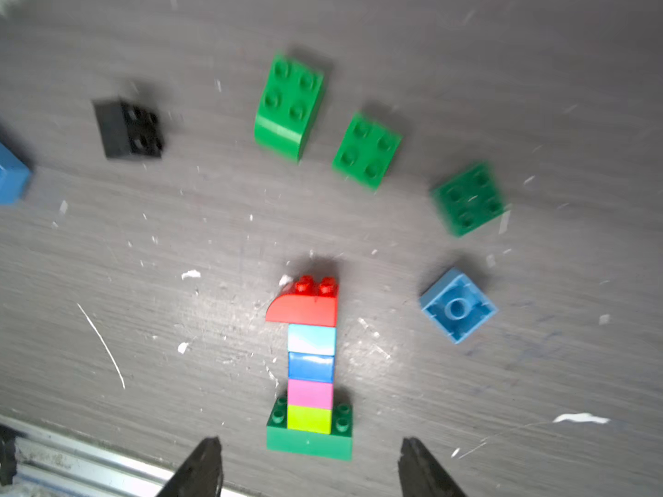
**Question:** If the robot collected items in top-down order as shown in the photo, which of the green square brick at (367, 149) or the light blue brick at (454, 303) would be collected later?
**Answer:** the light blue brick

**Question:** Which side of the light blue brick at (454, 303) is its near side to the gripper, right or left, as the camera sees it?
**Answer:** left

